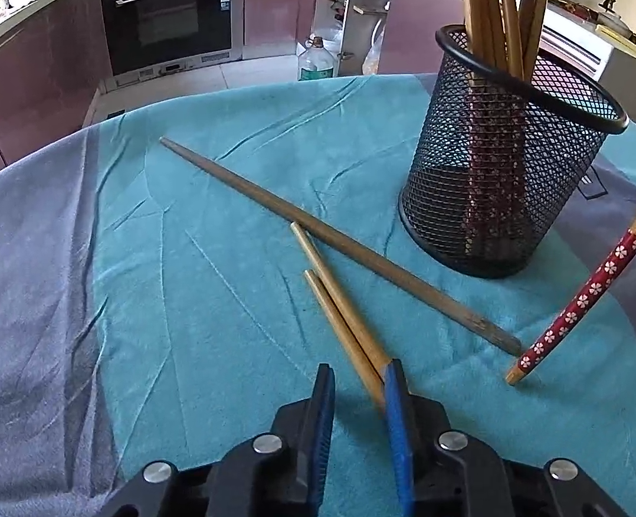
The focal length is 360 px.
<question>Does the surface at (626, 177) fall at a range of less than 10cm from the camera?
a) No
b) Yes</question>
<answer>a)</answer>
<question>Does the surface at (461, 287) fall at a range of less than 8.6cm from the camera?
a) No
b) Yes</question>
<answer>a)</answer>
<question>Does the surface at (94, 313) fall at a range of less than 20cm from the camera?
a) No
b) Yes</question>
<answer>b)</answer>
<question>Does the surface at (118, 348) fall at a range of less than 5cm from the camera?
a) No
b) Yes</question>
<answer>a)</answer>
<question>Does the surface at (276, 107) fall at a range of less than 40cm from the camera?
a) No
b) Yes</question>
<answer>b)</answer>
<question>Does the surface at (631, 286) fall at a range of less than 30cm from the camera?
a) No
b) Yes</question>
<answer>b)</answer>
